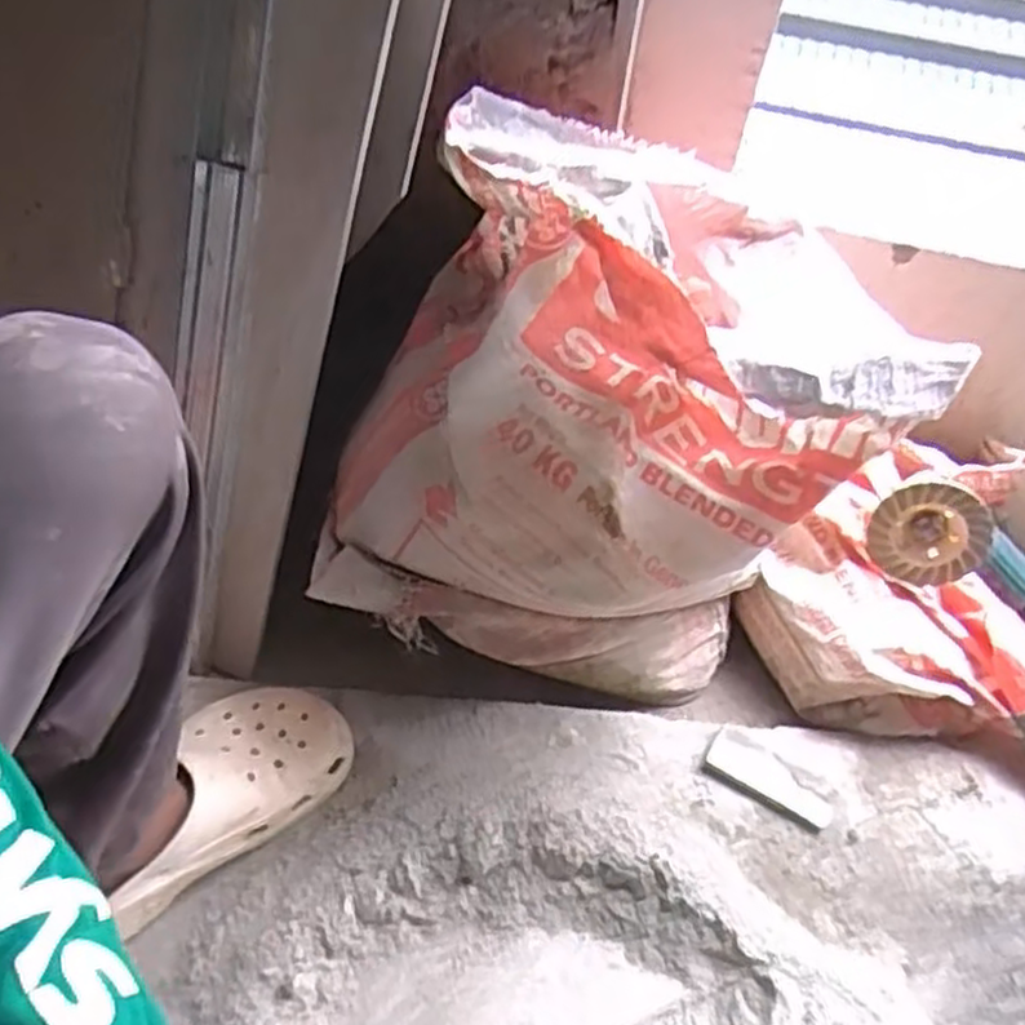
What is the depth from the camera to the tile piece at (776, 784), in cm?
77.8
